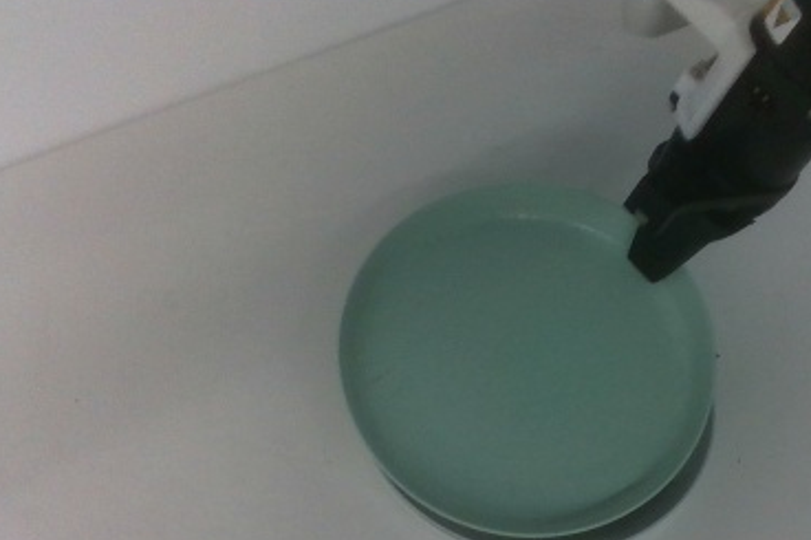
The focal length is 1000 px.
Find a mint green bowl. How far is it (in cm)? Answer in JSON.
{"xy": [530, 360], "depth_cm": 55.9}
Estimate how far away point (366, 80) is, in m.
0.71
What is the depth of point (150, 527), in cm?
49.6
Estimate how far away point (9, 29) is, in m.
0.56
